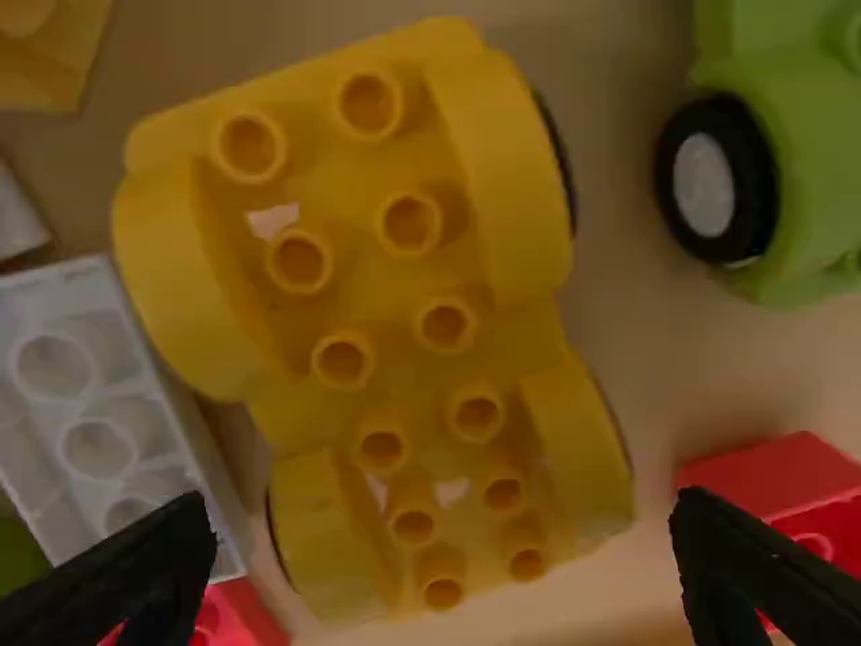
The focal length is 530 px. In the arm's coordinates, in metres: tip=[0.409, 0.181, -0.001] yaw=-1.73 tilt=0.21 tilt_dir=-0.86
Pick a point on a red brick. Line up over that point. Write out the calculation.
Red brick: at (780, 478)
Going straight down, the gripper lands at: (444, 518)
Offset right in the image: about 0.071 m
Offset up in the image: about -0.002 m
Image right, in the arm's axes = (cos(yaw), sin(yaw)) = (cos(-1.73), sin(-1.73)) = (-0.159, -0.987)
Image up, in the arm's axes = (-sin(yaw), cos(yaw)) = (0.987, -0.159)
Move = offset right * image right + offset up * image up = 0.071 * (-0.159, -0.987) + (-0.002) * (0.987, -0.159) = (-0.013, -0.070) m
Goal = tip + move = (0.409, 0.181) + (-0.013, -0.070) = (0.396, 0.111) m
Distance to move = sqrt((-0.013)^2 + (-0.070)^2) = 0.071 m
Lined up to begin with (within 0.02 m)? 0.071 >= 0.02, so no
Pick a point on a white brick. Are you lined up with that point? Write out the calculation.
White brick: at (102, 403)
Going straight down, the gripper lands at: (444, 518)
Offset right in the image: about -0.057 m
Offset up in the image: about 0.023 m
Image right, in the arm's axes = (cos(yaw), sin(yaw)) = (cos(-1.73), sin(-1.73)) = (-0.159, -0.987)
Image up, in the arm's axes = (-sin(yaw), cos(yaw)) = (0.987, -0.159)
Move = offset right * image right + offset up * image up = -0.057 * (-0.159, -0.987) + 0.023 * (0.987, -0.159) = (0.032, 0.053) m
Goal = tip + move = (0.409, 0.181) + (0.032, 0.053) = (0.441, 0.234) m
Distance to move = sqrt(0.032^2 + 0.053^2) = 0.062 m
Lined up (within 0.02 m)? 0.062 >= 0.02, so no
